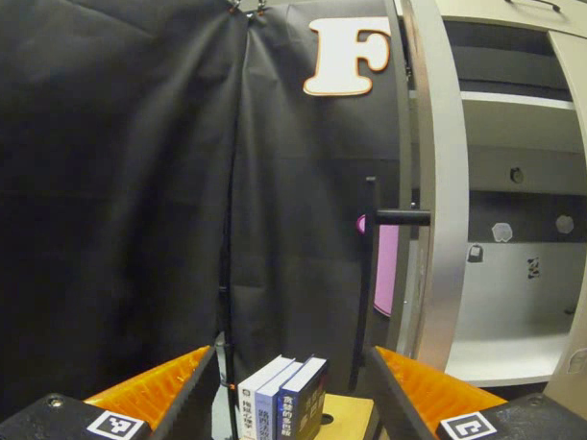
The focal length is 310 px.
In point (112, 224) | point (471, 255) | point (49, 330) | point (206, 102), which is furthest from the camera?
point (206, 102)

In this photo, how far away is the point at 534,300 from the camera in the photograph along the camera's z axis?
48.0 cm

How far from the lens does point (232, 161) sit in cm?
74.0

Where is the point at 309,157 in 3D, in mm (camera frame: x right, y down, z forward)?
(40, -174, 733)

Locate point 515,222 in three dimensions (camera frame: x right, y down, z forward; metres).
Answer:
(0.456, 0.007, 0.513)

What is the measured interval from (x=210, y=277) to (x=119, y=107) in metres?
0.464

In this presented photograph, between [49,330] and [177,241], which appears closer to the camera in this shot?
[49,330]

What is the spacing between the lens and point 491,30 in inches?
13.11

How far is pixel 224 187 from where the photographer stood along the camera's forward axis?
71.7 cm

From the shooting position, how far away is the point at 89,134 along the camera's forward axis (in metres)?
0.402

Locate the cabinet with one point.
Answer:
(516, 11)

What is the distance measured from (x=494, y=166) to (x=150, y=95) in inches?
27.92

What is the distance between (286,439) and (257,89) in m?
0.976

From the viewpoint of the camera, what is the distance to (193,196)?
64.4 centimetres

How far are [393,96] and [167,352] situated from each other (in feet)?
2.791

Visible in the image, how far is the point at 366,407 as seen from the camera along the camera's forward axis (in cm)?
75.4

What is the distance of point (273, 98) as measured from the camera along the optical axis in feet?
2.516

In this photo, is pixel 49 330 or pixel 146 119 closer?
pixel 49 330
